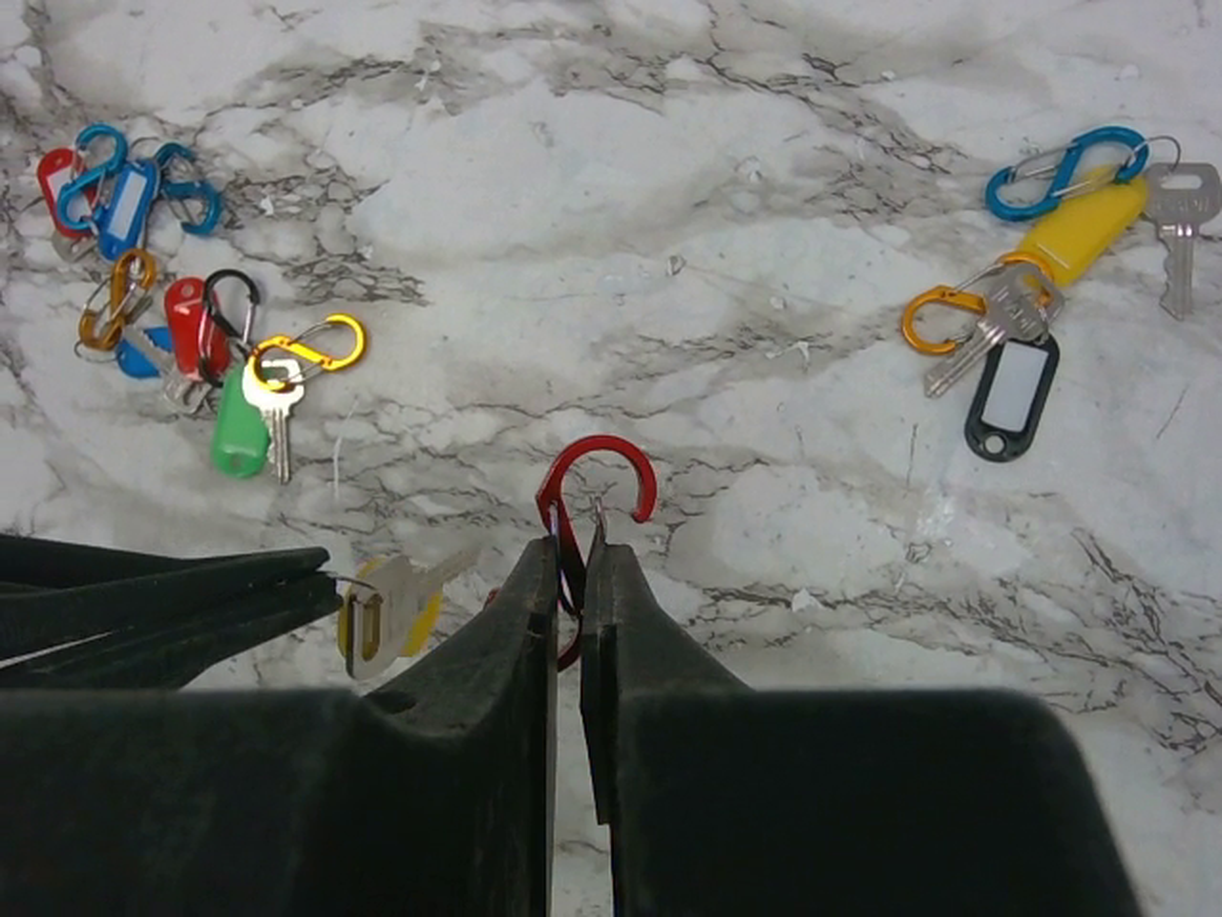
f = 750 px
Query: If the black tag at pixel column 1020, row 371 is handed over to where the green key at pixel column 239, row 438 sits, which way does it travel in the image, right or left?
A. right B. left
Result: B.
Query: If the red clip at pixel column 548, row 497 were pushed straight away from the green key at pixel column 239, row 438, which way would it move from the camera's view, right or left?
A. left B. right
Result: B.
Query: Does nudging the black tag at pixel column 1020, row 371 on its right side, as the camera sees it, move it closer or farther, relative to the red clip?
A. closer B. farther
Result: A.
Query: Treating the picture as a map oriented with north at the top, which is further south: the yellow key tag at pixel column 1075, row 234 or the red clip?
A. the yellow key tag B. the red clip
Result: B.
